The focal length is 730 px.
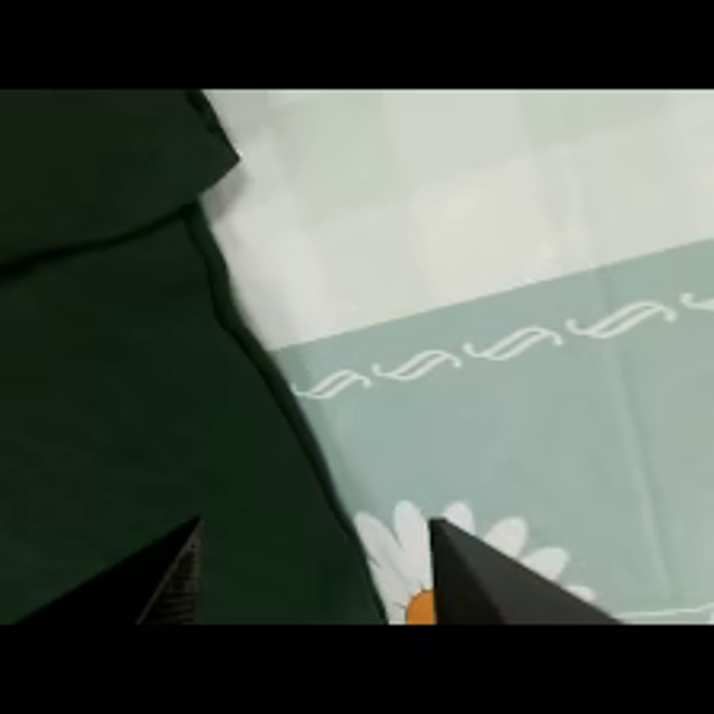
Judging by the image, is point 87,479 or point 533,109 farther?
point 87,479

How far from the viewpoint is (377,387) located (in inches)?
11.21

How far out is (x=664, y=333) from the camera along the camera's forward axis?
0.25 m

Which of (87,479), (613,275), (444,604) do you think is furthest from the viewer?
(87,479)

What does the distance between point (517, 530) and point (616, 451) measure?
2.03 inches

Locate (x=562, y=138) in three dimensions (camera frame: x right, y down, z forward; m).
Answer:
(0.080, -0.082, 0.232)

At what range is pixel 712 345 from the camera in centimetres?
24.5

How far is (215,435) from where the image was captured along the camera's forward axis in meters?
0.31

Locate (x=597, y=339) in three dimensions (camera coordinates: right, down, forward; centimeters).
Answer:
(10.0, -2.0, 25.5)

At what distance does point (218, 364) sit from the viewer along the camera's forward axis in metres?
0.29

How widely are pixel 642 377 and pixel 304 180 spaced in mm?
138

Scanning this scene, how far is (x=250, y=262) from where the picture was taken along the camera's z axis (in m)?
0.28

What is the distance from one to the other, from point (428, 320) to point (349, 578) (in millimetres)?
125

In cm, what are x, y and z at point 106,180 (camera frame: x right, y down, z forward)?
(-7.7, -8.2, 27.6)

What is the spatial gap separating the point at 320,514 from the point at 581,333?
0.13 m

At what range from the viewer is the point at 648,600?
293 mm

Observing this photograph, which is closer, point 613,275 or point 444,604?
point 444,604

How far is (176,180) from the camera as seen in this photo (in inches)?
10.62

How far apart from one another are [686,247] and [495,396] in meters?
0.08

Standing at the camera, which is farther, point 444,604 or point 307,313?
point 307,313

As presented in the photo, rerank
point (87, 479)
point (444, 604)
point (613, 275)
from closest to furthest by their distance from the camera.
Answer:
point (444, 604) < point (613, 275) < point (87, 479)

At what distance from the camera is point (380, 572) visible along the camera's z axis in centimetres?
32.3

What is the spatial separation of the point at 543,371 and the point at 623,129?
3.29 inches
